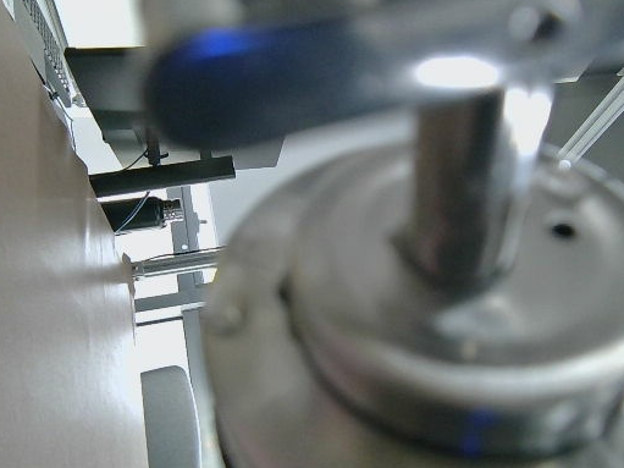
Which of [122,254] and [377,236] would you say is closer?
[377,236]

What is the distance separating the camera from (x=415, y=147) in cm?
9.9

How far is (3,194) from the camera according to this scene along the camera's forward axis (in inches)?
20.23

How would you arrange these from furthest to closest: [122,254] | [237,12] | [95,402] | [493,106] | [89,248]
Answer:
1. [122,254]
2. [89,248]
3. [95,402]
4. [493,106]
5. [237,12]

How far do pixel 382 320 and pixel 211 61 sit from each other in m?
0.07

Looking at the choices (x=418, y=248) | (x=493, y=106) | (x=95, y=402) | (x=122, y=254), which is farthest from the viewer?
(x=122, y=254)

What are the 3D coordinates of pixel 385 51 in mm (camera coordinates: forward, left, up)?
(60, -8, 19)

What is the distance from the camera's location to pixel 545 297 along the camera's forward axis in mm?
110

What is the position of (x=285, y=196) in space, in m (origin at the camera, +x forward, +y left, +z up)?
(0.143, 0.007, 0.009)

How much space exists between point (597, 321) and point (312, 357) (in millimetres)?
56

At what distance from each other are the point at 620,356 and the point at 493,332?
0.02 metres

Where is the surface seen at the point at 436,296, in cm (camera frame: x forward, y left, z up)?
(11.2, -2.5, -1.2)

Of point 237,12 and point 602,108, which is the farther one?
point 602,108

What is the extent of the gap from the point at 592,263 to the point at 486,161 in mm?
41

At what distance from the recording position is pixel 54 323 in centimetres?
60.4

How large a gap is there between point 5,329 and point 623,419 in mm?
482

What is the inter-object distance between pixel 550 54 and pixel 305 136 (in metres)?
0.03

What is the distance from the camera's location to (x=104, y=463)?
2.361ft

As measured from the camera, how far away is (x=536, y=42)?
0.07 metres

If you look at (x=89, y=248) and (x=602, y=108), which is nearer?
(x=89, y=248)

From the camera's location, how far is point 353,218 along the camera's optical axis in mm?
126

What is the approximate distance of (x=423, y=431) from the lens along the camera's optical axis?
0.327ft

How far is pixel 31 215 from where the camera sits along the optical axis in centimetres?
58.5
